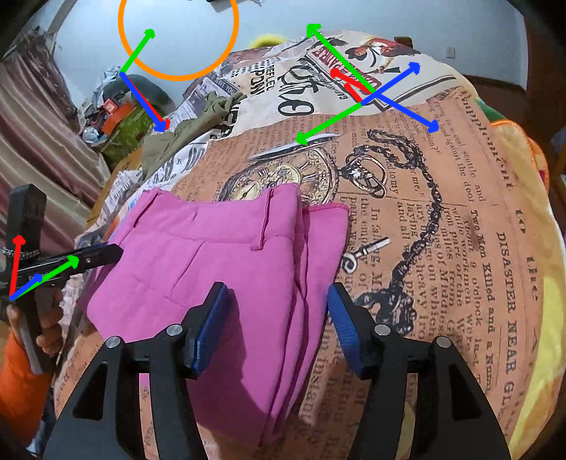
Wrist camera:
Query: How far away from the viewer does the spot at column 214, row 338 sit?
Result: 86 mm.
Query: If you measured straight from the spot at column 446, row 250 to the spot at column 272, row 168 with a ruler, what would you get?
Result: 192 mm.
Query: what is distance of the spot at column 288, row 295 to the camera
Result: 112 mm.
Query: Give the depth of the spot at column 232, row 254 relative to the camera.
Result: 143 mm.
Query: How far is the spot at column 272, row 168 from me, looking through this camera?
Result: 237 mm.
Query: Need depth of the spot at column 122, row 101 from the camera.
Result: 1097 mm.
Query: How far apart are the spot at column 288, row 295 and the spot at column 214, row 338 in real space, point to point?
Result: 45 mm.
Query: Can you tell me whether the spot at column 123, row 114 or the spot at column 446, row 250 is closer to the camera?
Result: The spot at column 446, row 250.
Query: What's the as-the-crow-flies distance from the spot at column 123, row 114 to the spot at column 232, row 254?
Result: 1691 mm.
